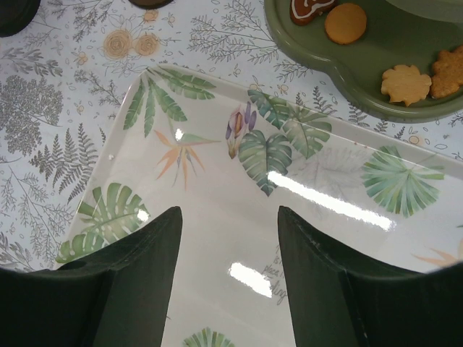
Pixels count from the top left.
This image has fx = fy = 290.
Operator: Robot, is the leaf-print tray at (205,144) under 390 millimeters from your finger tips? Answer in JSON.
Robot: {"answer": true}
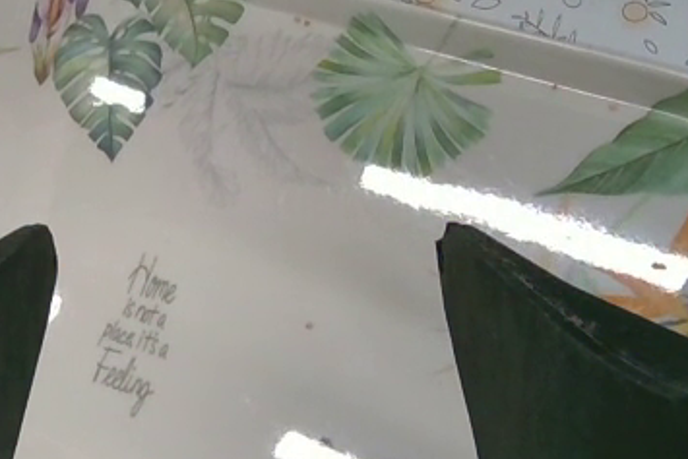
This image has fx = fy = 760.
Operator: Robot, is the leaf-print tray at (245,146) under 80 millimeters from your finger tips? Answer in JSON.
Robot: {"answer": false}
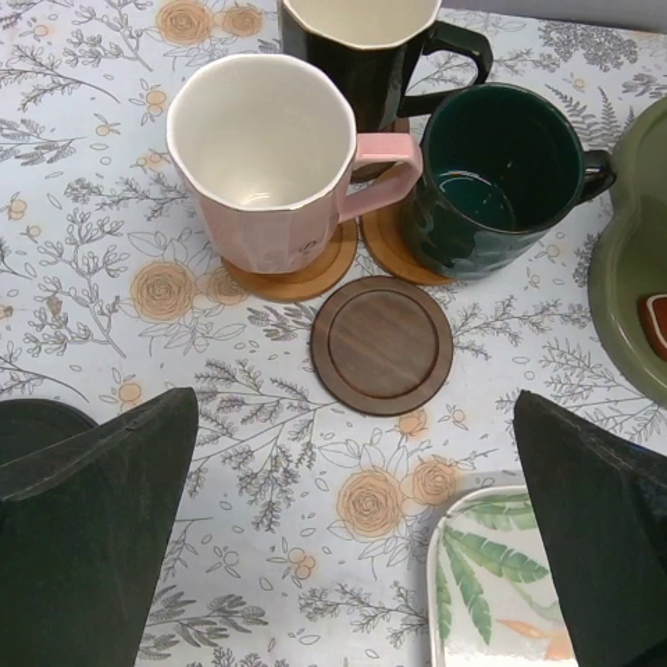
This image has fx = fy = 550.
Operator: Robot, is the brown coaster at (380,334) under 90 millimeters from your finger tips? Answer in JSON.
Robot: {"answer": false}
